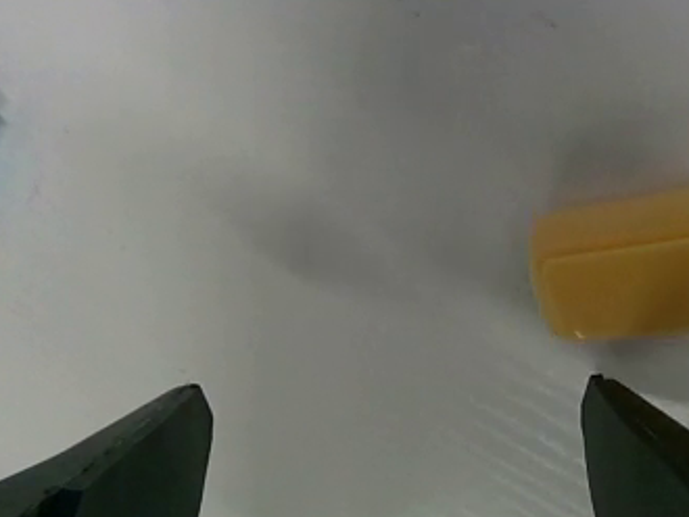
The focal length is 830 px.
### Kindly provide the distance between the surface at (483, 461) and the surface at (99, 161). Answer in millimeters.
Approximately 106 mm.

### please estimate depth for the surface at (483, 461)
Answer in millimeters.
The surface at (483, 461) sits about 170 mm away.

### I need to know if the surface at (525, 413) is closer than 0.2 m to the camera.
yep

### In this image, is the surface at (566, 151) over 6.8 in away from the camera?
nope

